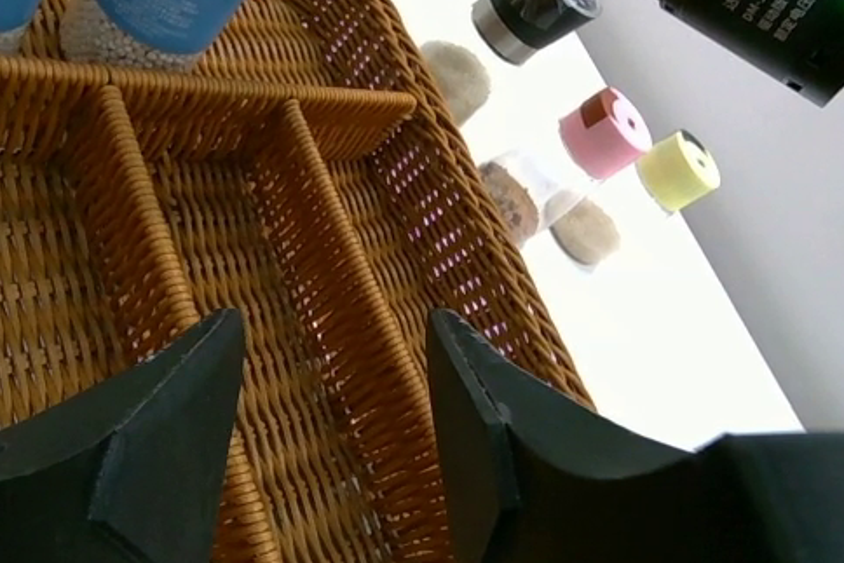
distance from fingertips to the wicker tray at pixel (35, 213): 0.163 m
